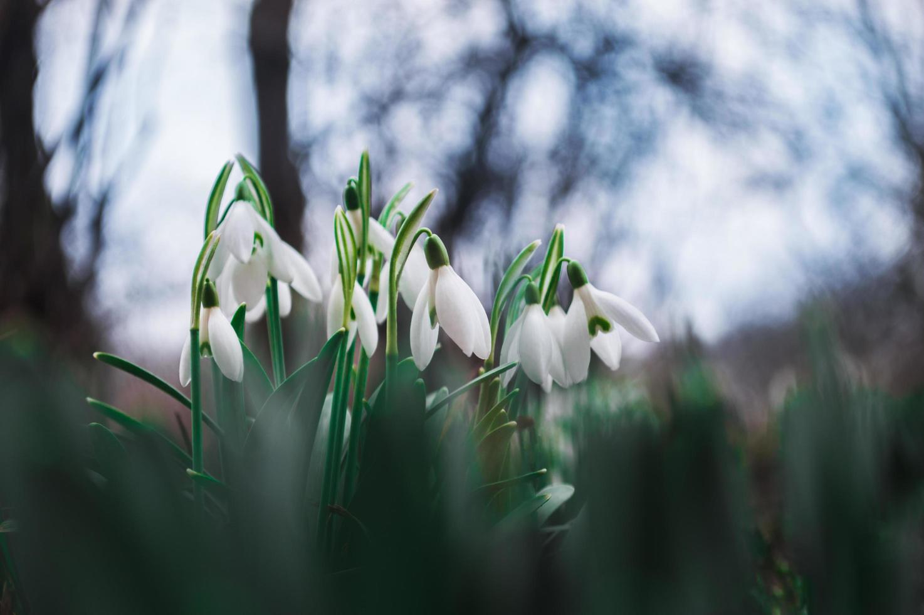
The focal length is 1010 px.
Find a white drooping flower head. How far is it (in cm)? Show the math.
Location: (446, 310)
Endpoints: (432, 235), (466, 355)
Size in the image = sqrt((466 - 432)^2 + (355 - 235)^2) = 125 px
True size: about 2.9 cm
Depth = focal length * true size / size in the image = 1010 * 2.9 / 125 = 23.4 cm
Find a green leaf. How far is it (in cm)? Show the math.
Location: (152, 382)
Endpoints: (93, 352), (221, 430)
Size in the image = sqrt((221 - 93)^2 + (430 - 352)^2) = 150 px
True size: about 3.4 cm
Depth = focal length * true size / size in the image = 1010 * 3.4 / 150 = 22.9 cm
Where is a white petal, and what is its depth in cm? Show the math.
Location: (422, 331)
Endpoints: (422, 288), (422, 369)
Size in the image = 369 - 288 = 81 px
True size: about 1.9 cm
Depth = focal length * true size / size in the image = 1010 * 1.9 / 81 = 23.7 cm
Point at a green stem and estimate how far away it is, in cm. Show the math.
Location: (331, 442)
Endpoints: (320, 546), (344, 337)
Size in the image = sqrt((344 - 320)^2 + (546 - 337)^2) = 210 px
True size: about 4.7 cm
Depth = focal length * true size / size in the image = 1010 * 4.7 / 210 = 22.6 cm
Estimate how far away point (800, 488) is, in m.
0.156
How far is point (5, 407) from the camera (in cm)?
16.2
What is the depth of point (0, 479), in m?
0.157
